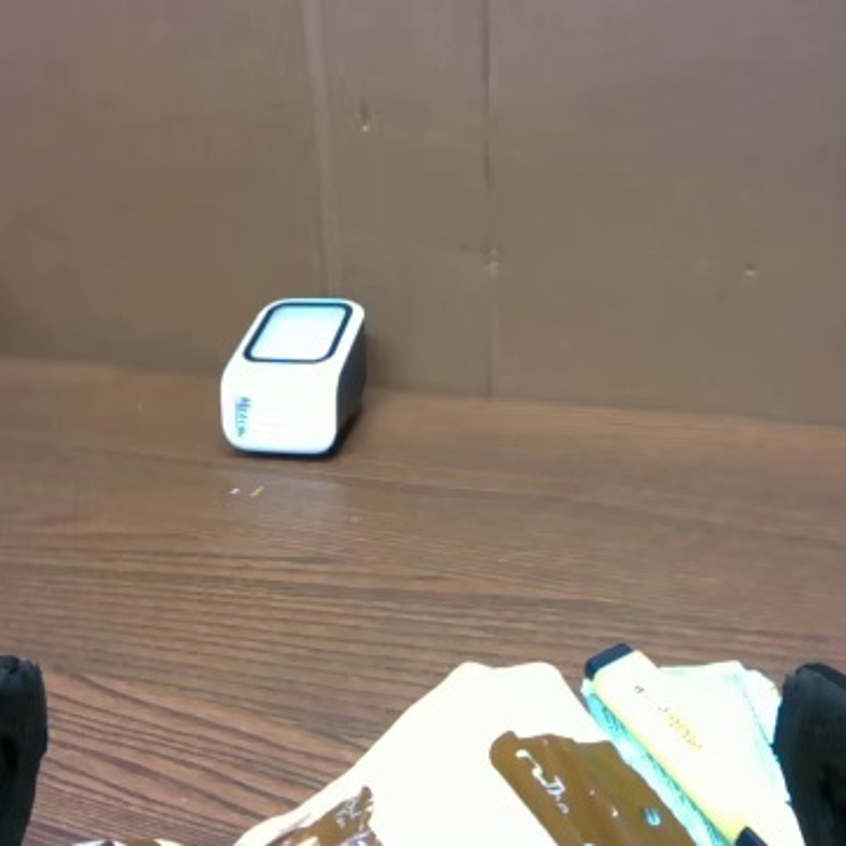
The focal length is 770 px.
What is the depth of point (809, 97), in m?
0.489
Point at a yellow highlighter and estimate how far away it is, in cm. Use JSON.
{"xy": [670, 732], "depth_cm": 27.8}
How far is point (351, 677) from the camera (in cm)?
36.2
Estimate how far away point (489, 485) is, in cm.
52.3
